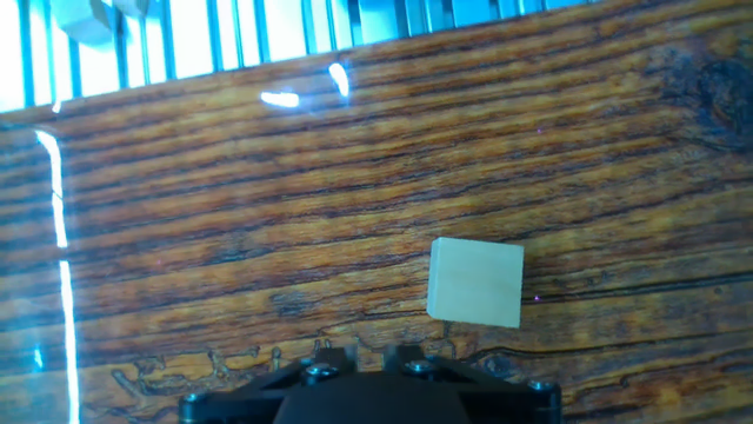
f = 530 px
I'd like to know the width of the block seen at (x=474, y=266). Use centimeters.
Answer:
6.4
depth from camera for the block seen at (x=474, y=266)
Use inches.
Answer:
14.9
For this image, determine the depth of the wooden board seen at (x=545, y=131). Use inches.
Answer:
17.6
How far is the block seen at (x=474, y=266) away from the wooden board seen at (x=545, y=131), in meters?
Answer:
0.145
